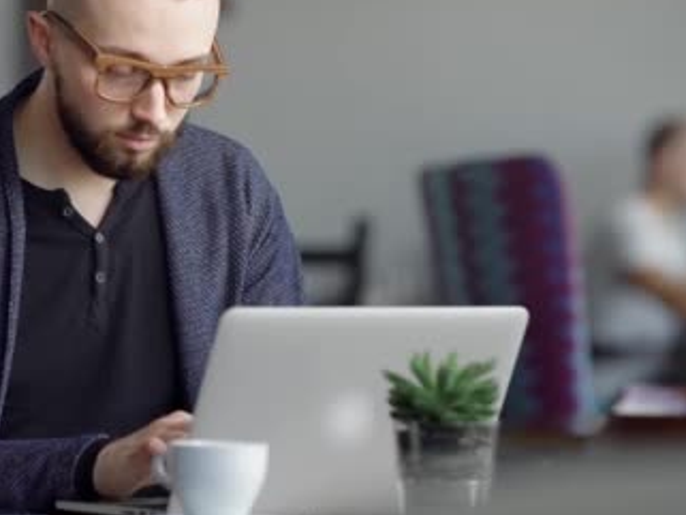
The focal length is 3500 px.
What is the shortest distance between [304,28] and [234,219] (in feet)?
30.8

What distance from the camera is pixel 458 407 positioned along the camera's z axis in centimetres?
230

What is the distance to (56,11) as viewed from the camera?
10.4ft

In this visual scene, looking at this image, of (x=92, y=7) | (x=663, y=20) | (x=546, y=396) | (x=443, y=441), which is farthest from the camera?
(x=663, y=20)

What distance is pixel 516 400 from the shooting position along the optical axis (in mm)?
6405

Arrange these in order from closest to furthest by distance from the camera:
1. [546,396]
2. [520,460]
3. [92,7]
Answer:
1. [520,460]
2. [92,7]
3. [546,396]

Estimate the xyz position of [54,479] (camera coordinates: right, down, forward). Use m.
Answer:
(-0.22, 0.17, 2.70)

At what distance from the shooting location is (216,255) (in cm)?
336

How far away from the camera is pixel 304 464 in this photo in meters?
2.50

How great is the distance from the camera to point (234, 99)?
12845 mm

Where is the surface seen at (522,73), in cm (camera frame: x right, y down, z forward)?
(65, -66, 1261)

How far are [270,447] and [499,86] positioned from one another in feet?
33.4

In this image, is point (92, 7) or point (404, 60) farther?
point (404, 60)

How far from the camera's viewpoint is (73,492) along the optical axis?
2686 millimetres

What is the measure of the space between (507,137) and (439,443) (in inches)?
408

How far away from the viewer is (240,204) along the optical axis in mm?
3406

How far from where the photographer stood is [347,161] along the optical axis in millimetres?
12766

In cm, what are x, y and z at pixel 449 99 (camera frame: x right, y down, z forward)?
(39, -57, 1265)

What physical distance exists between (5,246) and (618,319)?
805 centimetres

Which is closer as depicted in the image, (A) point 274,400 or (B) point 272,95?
(A) point 274,400

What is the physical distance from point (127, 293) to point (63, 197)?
112 millimetres

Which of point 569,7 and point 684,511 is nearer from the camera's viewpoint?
point 684,511

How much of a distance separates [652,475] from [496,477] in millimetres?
336
